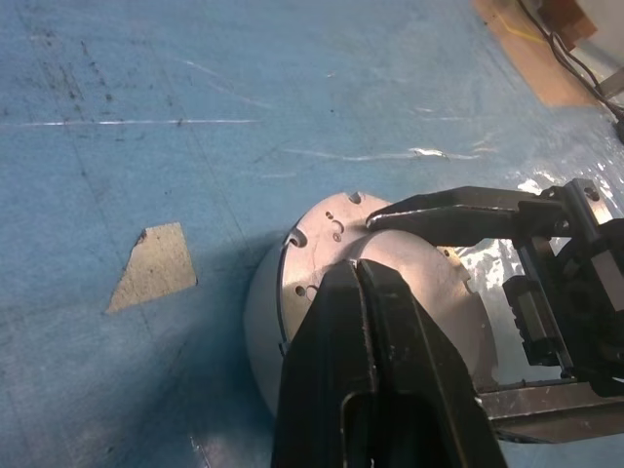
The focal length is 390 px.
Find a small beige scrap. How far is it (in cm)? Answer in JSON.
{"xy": [159, 268], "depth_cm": 12.6}
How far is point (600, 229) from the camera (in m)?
0.128
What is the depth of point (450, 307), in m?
0.129
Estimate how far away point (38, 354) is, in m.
0.098
